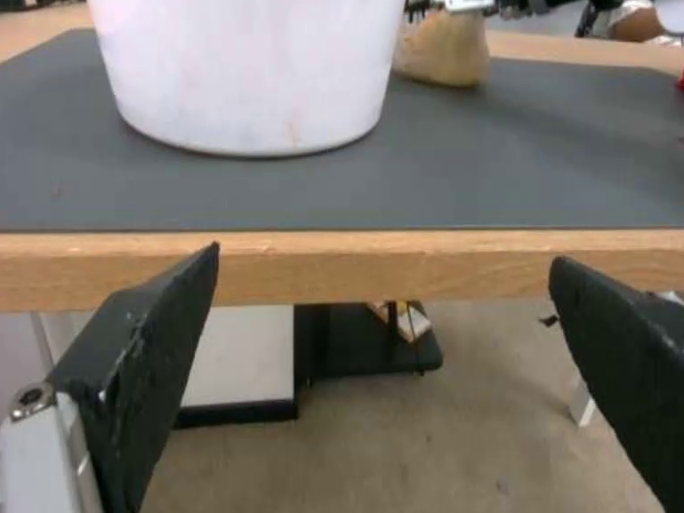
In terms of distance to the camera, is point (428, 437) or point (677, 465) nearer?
point (677, 465)

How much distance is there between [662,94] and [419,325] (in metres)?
0.889

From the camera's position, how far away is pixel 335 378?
122.9 centimetres

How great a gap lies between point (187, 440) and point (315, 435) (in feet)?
1.048

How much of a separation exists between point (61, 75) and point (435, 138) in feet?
1.048

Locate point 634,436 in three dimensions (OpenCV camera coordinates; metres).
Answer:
(0.064, 0.030, 0.093)

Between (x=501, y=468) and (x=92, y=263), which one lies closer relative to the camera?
(x=92, y=263)

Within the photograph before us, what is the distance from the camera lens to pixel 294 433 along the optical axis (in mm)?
1107

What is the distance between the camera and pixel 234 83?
9.86 inches

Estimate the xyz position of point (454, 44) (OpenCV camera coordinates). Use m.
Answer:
(0.108, -0.154, 0.419)

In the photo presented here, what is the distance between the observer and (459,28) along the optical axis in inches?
16.35

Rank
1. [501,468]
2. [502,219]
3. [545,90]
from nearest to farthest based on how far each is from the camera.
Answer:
[502,219], [545,90], [501,468]

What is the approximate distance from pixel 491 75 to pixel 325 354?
0.854 meters

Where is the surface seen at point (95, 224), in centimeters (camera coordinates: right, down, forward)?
(-12.3, -1.2, 21.8)

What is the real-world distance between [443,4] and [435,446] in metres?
0.891

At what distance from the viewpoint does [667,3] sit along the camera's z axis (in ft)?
0.989

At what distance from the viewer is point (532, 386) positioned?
1298 mm

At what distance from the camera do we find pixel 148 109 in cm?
26.5

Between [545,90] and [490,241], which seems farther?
[545,90]

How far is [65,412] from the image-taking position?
7.5 centimetres

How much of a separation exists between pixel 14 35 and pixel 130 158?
1.098ft

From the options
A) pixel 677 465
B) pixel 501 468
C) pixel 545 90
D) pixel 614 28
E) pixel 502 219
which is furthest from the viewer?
pixel 614 28

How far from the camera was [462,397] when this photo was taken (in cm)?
123.4
